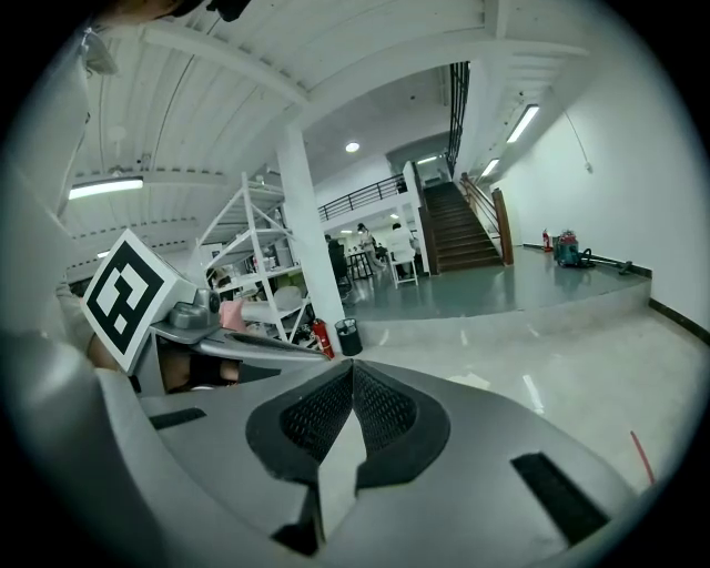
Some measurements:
the surface at 373,200 depth from viewpoint ... 709 centimetres
camera-nearest of the surface at 443,285 and the surface at 467,288 ... the surface at 467,288
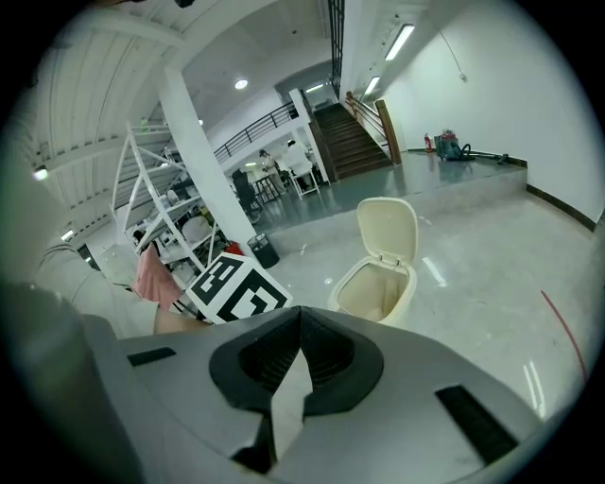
the surface at 298,272 depth from viewpoint ... 125 centimetres
camera-nearest of the surface at 370,138 and the surface at 269,256 ... the surface at 269,256
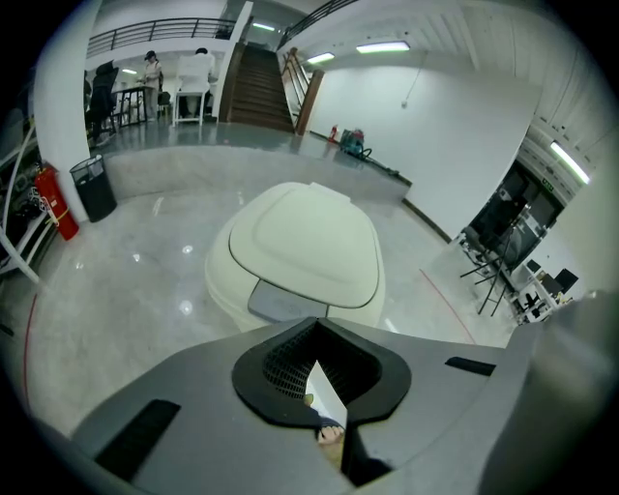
the surface at 189,323 depth from viewpoint ... 34 centimetres
camera-nearest of the surface at 240,262 and the surface at 383,182 ... the surface at 240,262
